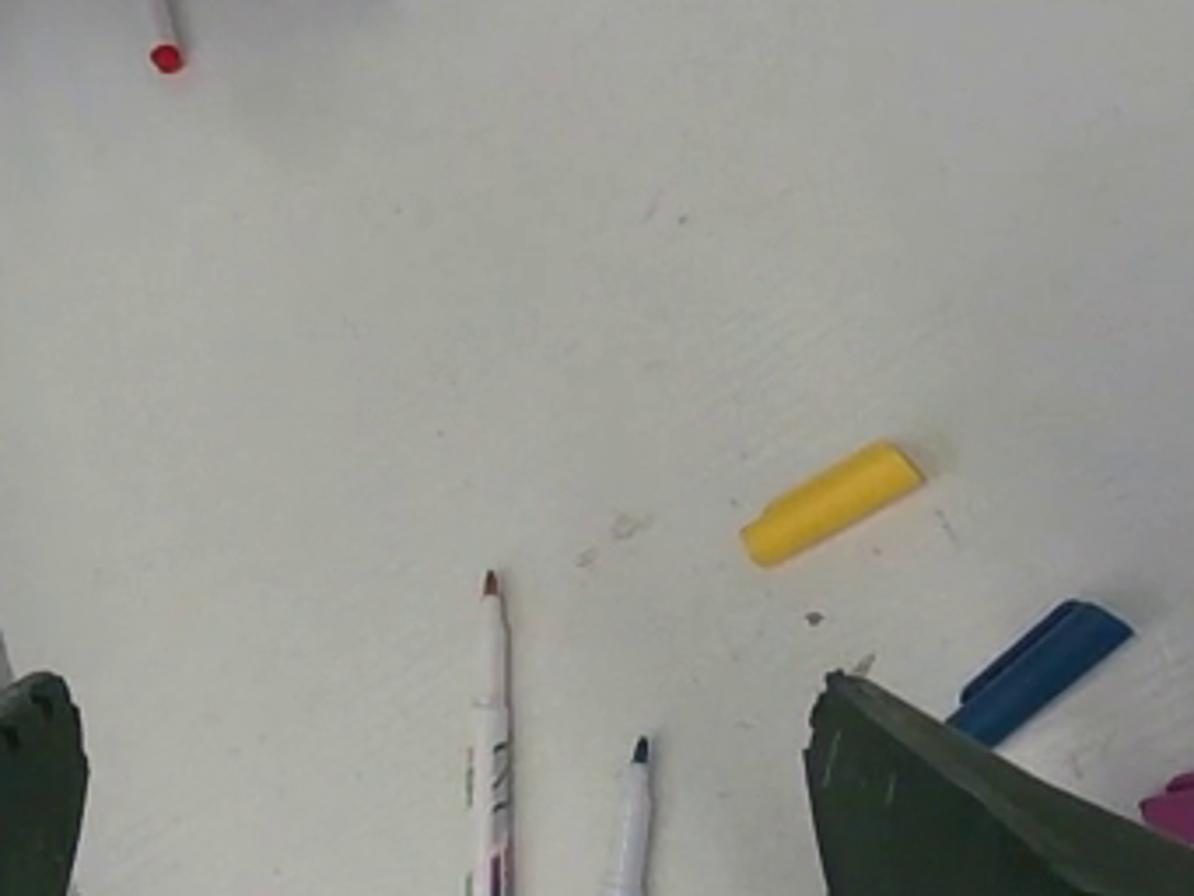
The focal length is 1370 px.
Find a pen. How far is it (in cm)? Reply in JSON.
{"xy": [491, 712], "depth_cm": 35.0}
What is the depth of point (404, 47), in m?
0.408
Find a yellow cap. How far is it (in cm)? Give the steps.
Location: (880, 474)
Endpoints: (750, 547), (905, 459)
Apparent size = √((905 − 750)² + (547 − 459)²) = 178 px
Real size ≈ 4.0 cm
Depth = focal length × real size / apparent size = 1370 × 4.0 / 178 = 30.8 cm
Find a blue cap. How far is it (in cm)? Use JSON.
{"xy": [1073, 638], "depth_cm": 28.3}
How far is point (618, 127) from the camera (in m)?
0.368
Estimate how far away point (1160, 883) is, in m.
0.088
